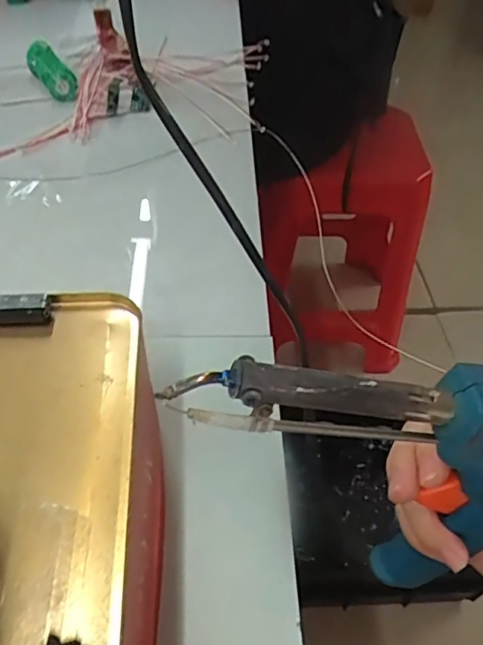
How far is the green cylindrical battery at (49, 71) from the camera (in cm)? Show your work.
Edges: (29, 46), (75, 99)
Actual size ≈ 7.5 cm
Apparent size = √((75 − 29)² + (99 − 46)²) = 70 px
Focal length ≈ 550 px
Depth = focal length × actual size / apparent size = 550 × 7.5 / 70 = 58.9 cm
